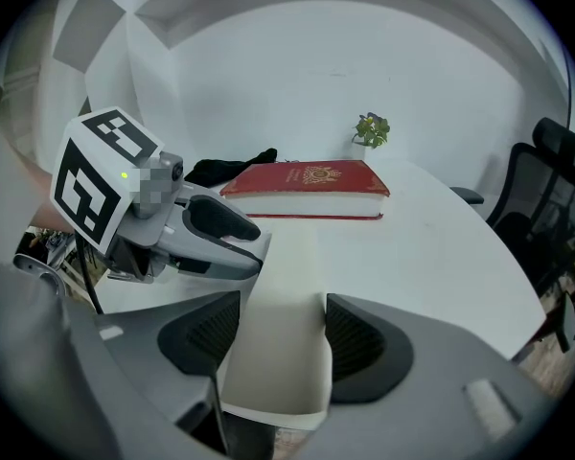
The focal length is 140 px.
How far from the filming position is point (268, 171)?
0.985ft

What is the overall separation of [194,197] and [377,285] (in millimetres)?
216

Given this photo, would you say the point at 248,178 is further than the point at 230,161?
No

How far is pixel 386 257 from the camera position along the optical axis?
0.528ft

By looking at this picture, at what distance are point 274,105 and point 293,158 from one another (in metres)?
0.194

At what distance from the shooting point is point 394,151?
0.414m

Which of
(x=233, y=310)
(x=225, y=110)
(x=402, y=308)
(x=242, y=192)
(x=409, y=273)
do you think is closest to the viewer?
(x=233, y=310)

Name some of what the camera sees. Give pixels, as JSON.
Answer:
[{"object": "glasses case", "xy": [285, 271]}]

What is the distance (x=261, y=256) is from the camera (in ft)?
0.598

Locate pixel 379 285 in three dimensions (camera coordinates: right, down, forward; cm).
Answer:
(9.9, 6.0, 13.7)

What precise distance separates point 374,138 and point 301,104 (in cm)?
24.9

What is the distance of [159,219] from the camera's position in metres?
0.088

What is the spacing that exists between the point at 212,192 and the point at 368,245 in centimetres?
21.2

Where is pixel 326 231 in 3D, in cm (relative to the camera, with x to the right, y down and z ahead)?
(5.7, 0.2, 20.9)

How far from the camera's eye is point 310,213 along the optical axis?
232 mm

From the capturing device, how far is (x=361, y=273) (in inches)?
5.95

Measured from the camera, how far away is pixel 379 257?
16.3 cm

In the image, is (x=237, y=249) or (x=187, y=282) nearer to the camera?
(x=237, y=249)
